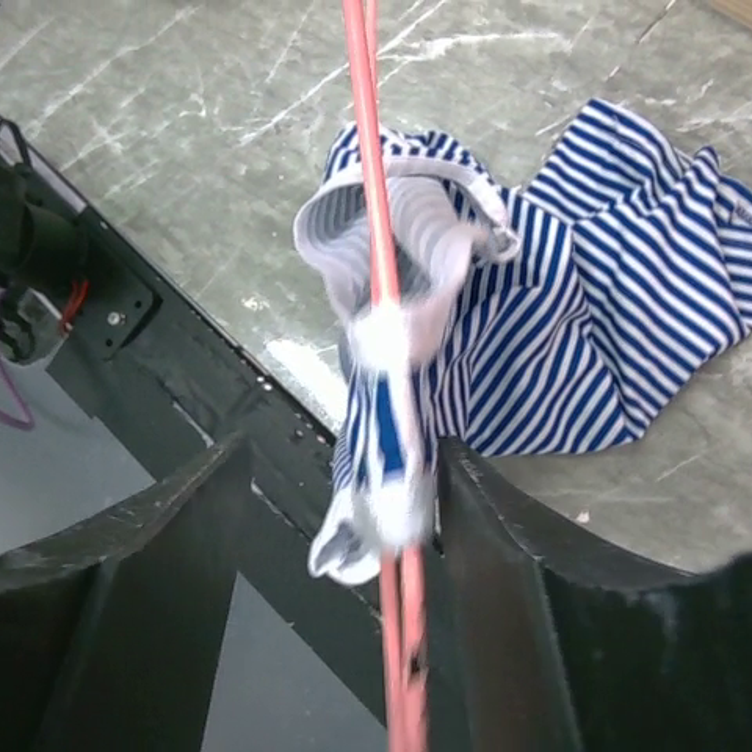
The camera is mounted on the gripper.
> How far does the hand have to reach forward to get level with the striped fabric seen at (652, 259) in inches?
7.7
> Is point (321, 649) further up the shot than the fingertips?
no
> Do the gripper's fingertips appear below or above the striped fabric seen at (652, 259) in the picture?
below
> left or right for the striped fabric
right
